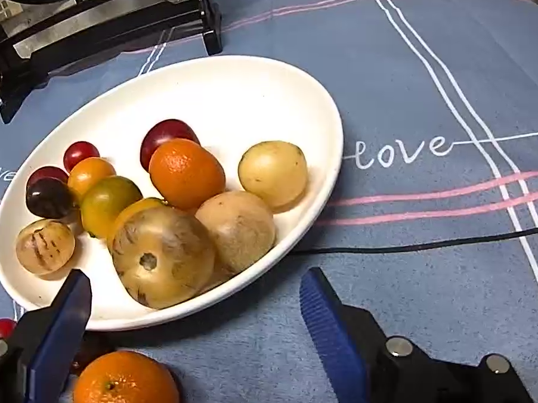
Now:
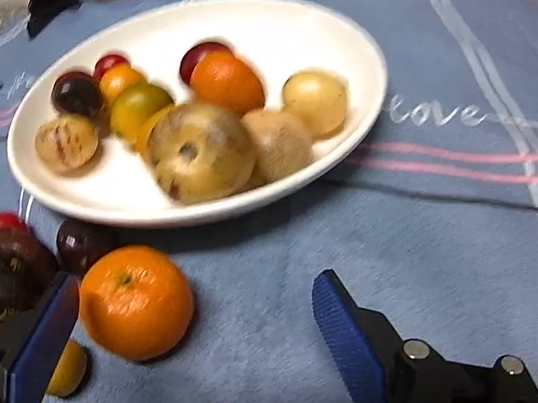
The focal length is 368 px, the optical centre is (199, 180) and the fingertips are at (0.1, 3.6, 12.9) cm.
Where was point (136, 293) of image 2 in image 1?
[121, 397]
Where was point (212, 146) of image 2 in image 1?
[169, 253]
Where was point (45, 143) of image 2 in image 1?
[24, 252]
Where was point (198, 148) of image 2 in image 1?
[156, 257]
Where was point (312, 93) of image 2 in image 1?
[266, 169]
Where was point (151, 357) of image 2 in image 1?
out of view
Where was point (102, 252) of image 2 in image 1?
[91, 356]
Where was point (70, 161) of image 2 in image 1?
[50, 265]
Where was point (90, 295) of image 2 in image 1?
out of view
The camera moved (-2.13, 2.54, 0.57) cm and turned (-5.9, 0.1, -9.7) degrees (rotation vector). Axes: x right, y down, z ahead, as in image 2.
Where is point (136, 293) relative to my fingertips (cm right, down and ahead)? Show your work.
Same point in image 1: (121, 397)
Lens distortion: too large to triangulate
Depth by eye ≈ 12.4 cm
Right of the camera ≈ -2.2 cm
Down from the camera ≈ 4.0 cm
From the fingertips = (right, down, depth) - fingertips = (-2.2, 4.0, 12.4) - (0.1, 3.6, 12.9) = (-2.3, 0.4, -0.5) cm
Between the fingers? maybe
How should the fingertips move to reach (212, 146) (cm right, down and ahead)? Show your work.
Same point in image 1: (169, 253)
Lens distortion: small
Corrected for the turn = (169, 253) rotated by (5.9, -0.1, 9.7) degrees = (160, 208)
Parallax in y = 208 - 146 = 62 px
Pixels from centre = 208 - 180 = 28 px
Depth = (focal length × move down - pixels from centre × move ahead) / parallax = (368 × 2.54 - 28 × 0.57) / 62 = (934.72 - 15.96) / 62 = 918.76 / 62 = 14.8 cm
Right of the camera = (x - centre x) × depth / focal length = (212 - 199) × 14.8 / 368 = 0.5 cm
Down from the camera = (y - centre y) × depth / focal length = (146 - 180) × 14.8 / 368 = -1.4 cm
From the fingertips = (right, down, depth) - fingertips = (0.5, -1.4, 14.8) - (0.1, 3.6, 12.9) = (0.4, -5.0, 1.9) cm
Between the fingers? no
